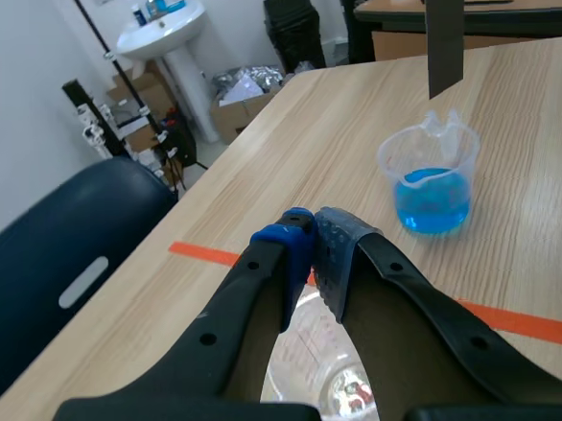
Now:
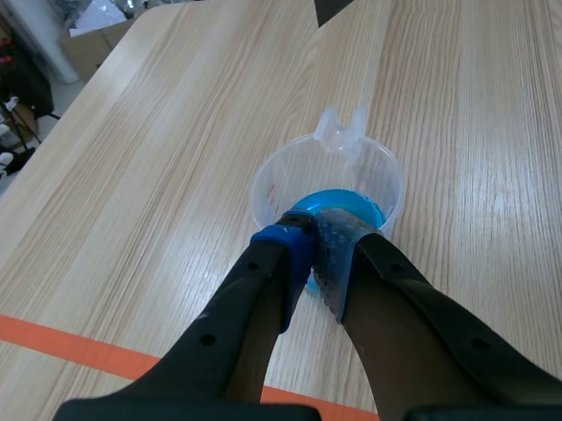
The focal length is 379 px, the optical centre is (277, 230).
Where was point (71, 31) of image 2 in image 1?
[220, 102]
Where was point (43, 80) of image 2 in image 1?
[192, 139]
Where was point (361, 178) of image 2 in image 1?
[452, 157]
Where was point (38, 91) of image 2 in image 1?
[188, 147]
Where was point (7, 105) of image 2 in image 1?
[168, 153]
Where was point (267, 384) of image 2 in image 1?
hidden
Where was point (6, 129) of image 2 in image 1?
[162, 174]
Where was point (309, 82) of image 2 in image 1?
[419, 114]
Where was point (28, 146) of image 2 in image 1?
[177, 187]
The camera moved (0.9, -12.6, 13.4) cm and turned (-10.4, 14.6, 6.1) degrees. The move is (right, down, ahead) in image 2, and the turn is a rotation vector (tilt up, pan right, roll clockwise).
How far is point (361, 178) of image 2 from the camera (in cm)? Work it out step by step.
Match in image 1: (452, 157)
Lens distortion: small
Without the rotation = (452, 157) rotated by (10.4, -14.6, -6.1) degrees = (339, 78)
Disparity in y = 78 - 178 = -100 px
Pixels from centre = 78 - 230 = -152 px
Depth = (focal length * move down - pixels from centre * move ahead) / disparity = (379 * (-12.6) - (-152) * 13.4) / (-100) = (-4775.4 - (-2036.8)) / (-100) = -2738.6 / (-100) = 27.4 cm
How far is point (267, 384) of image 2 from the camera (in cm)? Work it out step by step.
Match in image 1: hidden, so can't triangulate
Depth: about 25.3 cm
